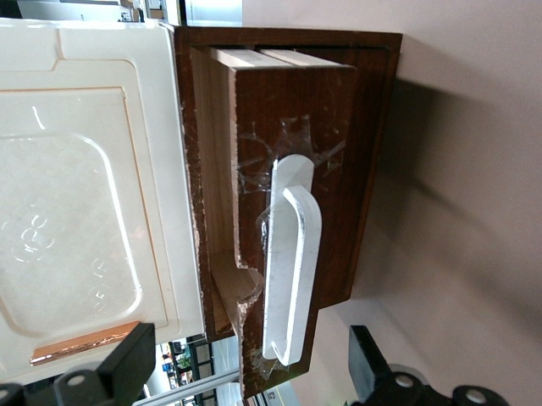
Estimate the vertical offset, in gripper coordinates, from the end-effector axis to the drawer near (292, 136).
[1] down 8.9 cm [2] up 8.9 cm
[2] up 8.9 cm
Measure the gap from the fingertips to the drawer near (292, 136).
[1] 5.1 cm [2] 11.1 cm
[2] 11.1 cm
